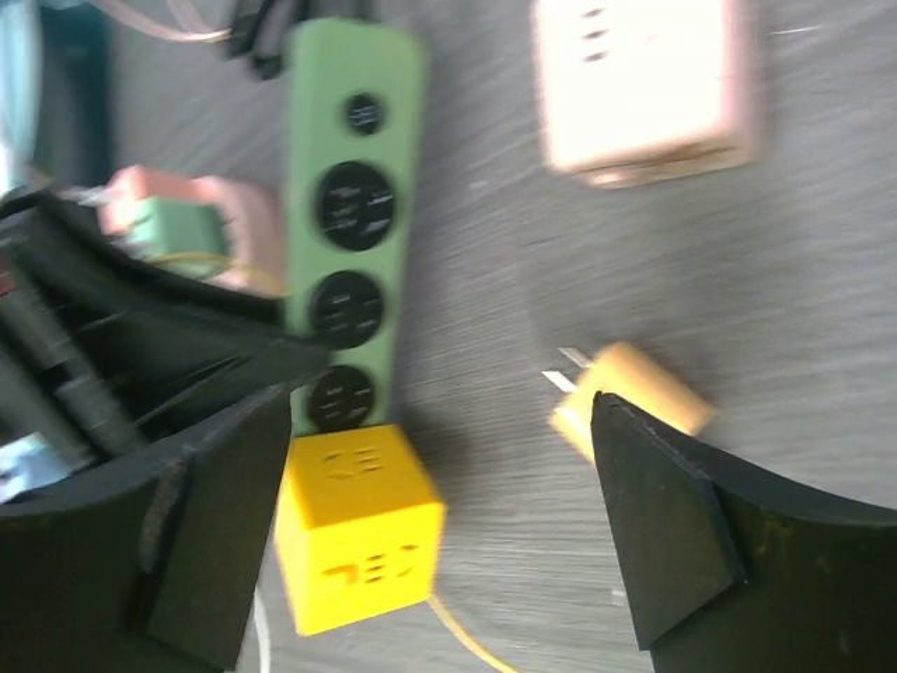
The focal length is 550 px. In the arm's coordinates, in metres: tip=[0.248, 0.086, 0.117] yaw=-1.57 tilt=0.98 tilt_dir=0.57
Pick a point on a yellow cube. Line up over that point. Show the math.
Yellow cube: pixel (359, 505)
Spot straight below the gripper: (598, 360)
Gap right in the image ≈ -0.061 m
Gap up in the image ≈ -0.053 m
Image right, in the arm's axes = (cos(yaw), sin(yaw)) = (cos(-1.57), sin(-1.57)) = (0.001, -1.000)
Image up, in the arm's axes = (-sin(yaw), cos(yaw)) = (1.000, 0.001)
Move = gap right × image right + gap up × image up = -0.061 × (0.001, -1.000) + (-0.053) × (1.000, 0.001) = (-0.053, 0.061) m
Target = tip + move = (0.248, 0.086) + (-0.053, 0.061) = (0.195, 0.147) m
Length of the move = √((-0.053)² + 0.061²) = 0.081 m
Lined up before the move (within 0.02 m)? 0.081 ≥ 0.02, so no
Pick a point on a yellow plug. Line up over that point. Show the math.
Yellow plug: pixel (621, 370)
Spot straight below the gripper: (598, 360)
Gap right in the image ≈ 0.020 m
Gap up in the image ≈ 0.001 m
Image right, in the arm's axes = (cos(yaw), sin(yaw)) = (cos(-1.57), sin(-1.57)) = (0.001, -1.000)
Image up, in the arm's axes = (-sin(yaw), cos(yaw)) = (1.000, 0.001)
Move = gap right × image right + gap up × image up = 0.020 × (0.001, -1.000) + 0.001 × (1.000, 0.001) = (0.001, -0.020) m
Target = tip + move = (0.248, 0.086) + (0.001, -0.020) = (0.249, 0.066) m
Length of the move = √(0.001² + (-0.020)²) = 0.02002 m
Lined up before the move (within 0.02 m)? 0.02002 ≥ 0.02, so no
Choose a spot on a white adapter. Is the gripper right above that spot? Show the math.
White adapter: pixel (646, 83)
Spot straight below the gripper: (598, 360)
Gap right in the image ≈ 0.037 m
Gap up in the image ≈ 0.089 m
Image right, in the arm's axes = (cos(yaw), sin(yaw)) = (cos(-1.57), sin(-1.57)) = (0.001, -1.000)
Image up, in the arm's axes = (-sin(yaw), cos(yaw)) = (1.000, 0.001)
Move = gap right × image right + gap up × image up = 0.037 × (0.001, -1.000) + 0.089 × (1.000, 0.001) = (0.089, -0.037) m
Target = tip + move = (0.248, 0.086) + (0.089, -0.037) = (0.337, 0.049) m
Length of the move = √(0.089² + (-0.037)²) = 0.096 m
Lined up (within 0.02 m)? 0.096 ≥ 0.02, so no
